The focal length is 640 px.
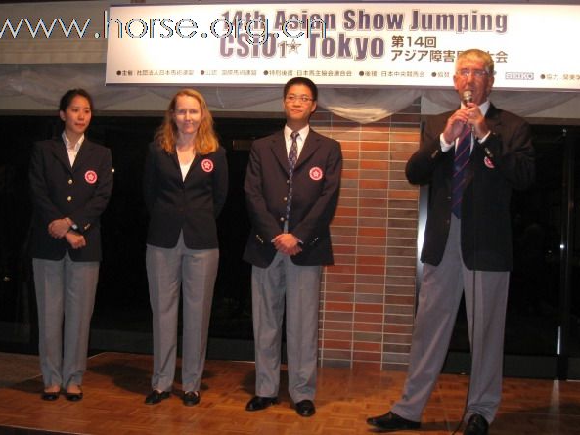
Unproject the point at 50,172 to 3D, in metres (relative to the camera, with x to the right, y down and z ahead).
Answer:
(-1.36, -0.26, 3.62)

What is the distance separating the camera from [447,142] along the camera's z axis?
9.47ft

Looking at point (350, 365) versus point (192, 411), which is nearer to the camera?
point (192, 411)

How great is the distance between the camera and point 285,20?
14.2 ft

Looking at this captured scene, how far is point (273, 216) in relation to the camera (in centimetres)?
339

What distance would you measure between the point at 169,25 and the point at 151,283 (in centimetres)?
192

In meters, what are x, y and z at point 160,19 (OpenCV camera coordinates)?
(-0.90, -1.38, 4.45)

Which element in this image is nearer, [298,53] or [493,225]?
[493,225]

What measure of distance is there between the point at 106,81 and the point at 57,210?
1.31 meters

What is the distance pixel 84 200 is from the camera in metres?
3.64

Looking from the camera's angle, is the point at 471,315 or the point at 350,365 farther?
the point at 350,365

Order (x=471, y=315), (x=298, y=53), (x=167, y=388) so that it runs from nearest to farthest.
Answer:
(x=471, y=315)
(x=167, y=388)
(x=298, y=53)

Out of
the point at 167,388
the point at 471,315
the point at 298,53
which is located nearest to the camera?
the point at 471,315

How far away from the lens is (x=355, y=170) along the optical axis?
15.3 feet

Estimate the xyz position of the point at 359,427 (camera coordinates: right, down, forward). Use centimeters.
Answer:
(34, 104, 315)

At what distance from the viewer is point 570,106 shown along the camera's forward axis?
178 inches

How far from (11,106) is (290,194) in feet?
9.52

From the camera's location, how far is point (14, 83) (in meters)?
4.89

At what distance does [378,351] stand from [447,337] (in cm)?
174

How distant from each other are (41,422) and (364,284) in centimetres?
241

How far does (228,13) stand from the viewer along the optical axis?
437 cm

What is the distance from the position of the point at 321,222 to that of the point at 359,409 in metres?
1.06

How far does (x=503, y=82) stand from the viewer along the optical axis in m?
4.16
